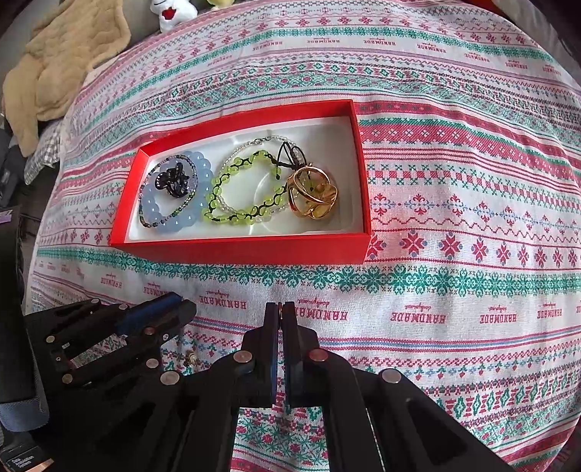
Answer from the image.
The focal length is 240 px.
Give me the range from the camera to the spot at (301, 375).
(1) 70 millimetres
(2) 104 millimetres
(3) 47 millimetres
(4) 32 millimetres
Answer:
1
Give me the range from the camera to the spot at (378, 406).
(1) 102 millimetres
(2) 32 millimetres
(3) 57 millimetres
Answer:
3
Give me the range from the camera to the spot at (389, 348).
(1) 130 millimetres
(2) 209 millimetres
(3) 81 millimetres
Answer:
1
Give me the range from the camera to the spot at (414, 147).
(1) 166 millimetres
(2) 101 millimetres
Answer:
1
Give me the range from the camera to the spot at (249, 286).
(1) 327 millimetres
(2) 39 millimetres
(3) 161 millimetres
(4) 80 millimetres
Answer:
3
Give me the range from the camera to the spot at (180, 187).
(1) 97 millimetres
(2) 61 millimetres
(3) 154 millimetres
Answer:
3
